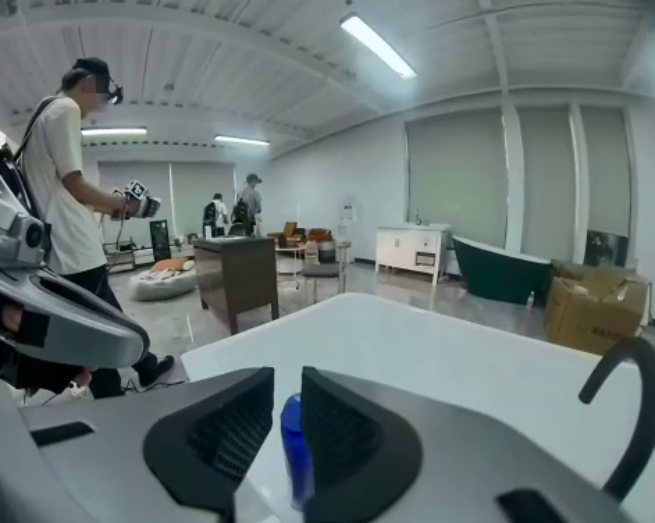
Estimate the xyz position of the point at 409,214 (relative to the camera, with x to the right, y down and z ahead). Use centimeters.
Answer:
(144.8, -81.0, 361.5)

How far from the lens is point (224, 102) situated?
2.730 metres

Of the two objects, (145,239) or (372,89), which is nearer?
(372,89)

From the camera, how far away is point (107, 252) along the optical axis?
3.171m

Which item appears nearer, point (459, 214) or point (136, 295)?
point (136, 295)

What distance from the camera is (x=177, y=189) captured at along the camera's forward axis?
4.249m

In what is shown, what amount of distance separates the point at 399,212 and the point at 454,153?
51.61 inches

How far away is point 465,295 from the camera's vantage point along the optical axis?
8.278 ft

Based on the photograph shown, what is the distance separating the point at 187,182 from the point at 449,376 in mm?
5918

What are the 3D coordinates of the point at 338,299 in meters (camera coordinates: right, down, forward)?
(0.048, 0.160, 0.878)

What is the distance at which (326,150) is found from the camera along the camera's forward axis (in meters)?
4.429

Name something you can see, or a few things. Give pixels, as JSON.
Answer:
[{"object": "slim blue bottle", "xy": [294, 449]}]

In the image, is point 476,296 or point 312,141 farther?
point 312,141

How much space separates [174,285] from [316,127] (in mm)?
4230

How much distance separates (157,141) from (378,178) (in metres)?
4.943

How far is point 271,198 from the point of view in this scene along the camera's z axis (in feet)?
19.837

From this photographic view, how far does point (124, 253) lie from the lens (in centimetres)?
345.5

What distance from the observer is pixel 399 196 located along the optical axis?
3630 millimetres
